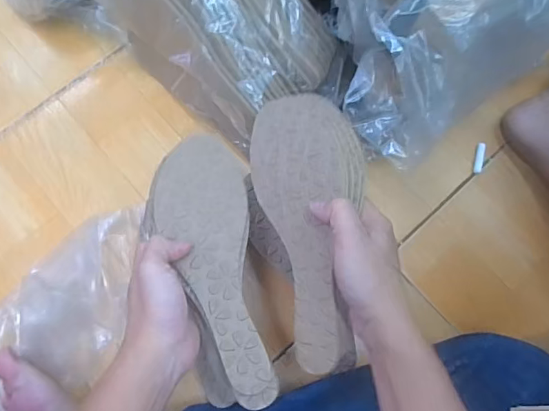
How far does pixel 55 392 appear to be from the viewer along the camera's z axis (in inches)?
18.07

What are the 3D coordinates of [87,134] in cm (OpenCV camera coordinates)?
(-22.0, -8.4, 57.7)

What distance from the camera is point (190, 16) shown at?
0.477 meters

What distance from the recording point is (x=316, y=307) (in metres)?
0.385

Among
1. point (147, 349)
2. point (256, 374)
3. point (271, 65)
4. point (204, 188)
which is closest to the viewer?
point (147, 349)

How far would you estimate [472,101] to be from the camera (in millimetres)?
394

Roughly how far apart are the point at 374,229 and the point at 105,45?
424 mm

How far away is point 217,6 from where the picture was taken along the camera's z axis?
0.473 meters

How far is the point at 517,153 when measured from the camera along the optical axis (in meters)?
0.586

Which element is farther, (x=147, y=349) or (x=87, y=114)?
(x=87, y=114)

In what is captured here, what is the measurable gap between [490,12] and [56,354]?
0.485 metres

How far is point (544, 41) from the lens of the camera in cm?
39.1

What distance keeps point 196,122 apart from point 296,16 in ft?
0.566

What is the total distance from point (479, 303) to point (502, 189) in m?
0.139

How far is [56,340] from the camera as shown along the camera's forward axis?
19.19 inches

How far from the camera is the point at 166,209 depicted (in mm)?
424

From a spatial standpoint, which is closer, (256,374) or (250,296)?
(256,374)

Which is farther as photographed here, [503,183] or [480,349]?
[503,183]

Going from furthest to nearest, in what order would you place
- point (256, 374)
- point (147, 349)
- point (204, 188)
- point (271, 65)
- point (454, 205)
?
1. point (454, 205)
2. point (271, 65)
3. point (204, 188)
4. point (256, 374)
5. point (147, 349)

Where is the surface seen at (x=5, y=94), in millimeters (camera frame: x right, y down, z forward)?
(-322, -133, 588)

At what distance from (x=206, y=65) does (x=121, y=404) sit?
0.327 metres

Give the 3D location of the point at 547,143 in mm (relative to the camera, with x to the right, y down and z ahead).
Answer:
(299, -68, 539)

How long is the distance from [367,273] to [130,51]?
1.367ft
